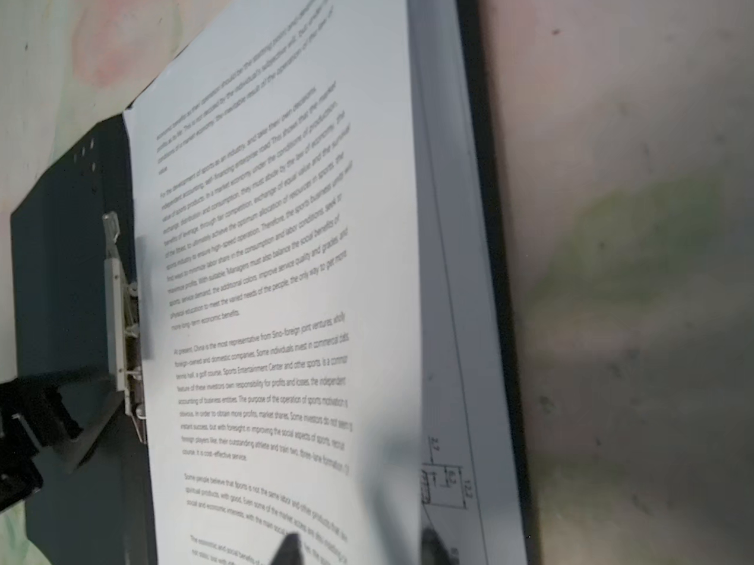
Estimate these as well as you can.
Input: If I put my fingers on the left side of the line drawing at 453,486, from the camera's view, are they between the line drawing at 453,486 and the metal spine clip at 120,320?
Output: Yes
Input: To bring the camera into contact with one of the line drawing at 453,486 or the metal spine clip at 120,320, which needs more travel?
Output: The metal spine clip
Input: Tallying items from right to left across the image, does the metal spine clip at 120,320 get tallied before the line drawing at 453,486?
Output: No
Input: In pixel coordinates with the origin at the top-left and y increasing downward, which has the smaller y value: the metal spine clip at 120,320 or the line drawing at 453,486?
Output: The metal spine clip
